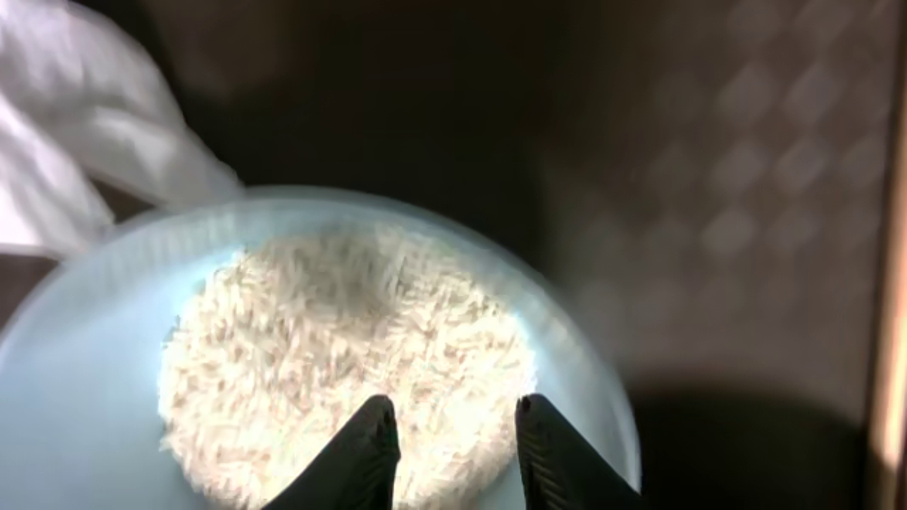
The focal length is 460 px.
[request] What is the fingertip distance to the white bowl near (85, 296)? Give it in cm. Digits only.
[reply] 8.2
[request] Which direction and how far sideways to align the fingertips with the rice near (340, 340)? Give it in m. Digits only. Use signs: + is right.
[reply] -0.029
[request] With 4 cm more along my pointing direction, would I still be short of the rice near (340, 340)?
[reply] No
